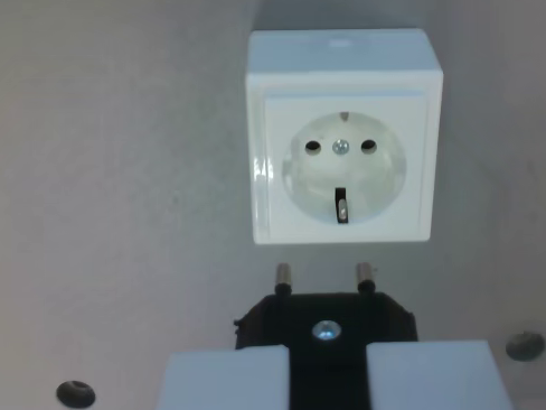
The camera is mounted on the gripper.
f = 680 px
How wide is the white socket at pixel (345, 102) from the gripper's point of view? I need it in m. approx. 0.059m
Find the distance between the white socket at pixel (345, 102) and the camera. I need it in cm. approx. 20.5cm
